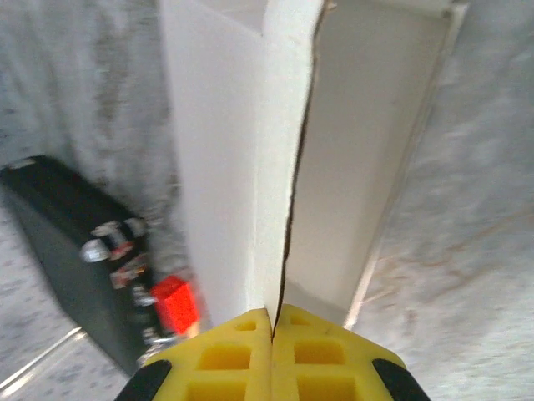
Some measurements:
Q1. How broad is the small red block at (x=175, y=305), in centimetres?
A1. Probably around 4.4 centimetres.

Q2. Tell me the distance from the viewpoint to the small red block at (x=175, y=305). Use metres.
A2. The camera is 0.358 metres from the small red block at (x=175, y=305).

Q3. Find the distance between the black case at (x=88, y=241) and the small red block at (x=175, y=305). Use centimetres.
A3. 11.3 centimetres or so.

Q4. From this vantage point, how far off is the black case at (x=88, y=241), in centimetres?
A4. Close to 31.5 centimetres.

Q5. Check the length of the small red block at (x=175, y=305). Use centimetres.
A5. I'd guess 6.6 centimetres.

